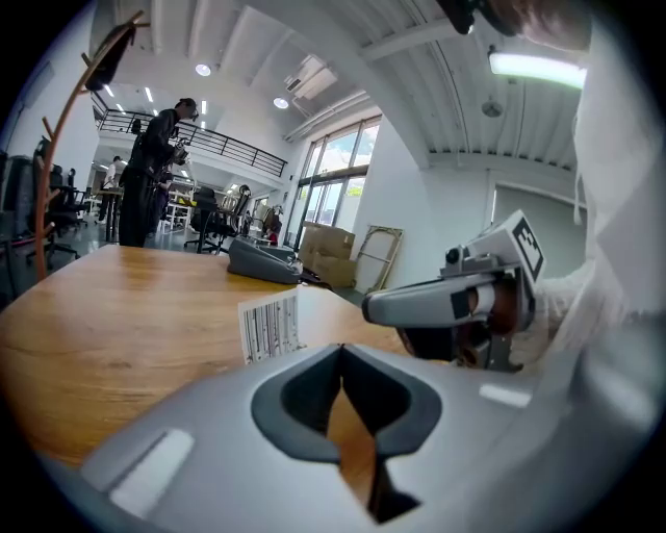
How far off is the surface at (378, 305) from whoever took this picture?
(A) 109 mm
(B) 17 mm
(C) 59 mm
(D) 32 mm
(A) 109 mm

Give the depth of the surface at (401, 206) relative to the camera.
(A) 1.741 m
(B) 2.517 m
(B) 2.517 m

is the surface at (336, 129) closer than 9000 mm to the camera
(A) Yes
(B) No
(A) Yes

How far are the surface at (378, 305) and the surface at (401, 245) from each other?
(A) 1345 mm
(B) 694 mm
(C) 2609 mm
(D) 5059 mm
(C) 2609 mm

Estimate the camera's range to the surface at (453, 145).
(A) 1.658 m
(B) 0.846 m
(A) 1.658 m

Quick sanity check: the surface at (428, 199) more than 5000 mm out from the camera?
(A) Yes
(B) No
(B) No

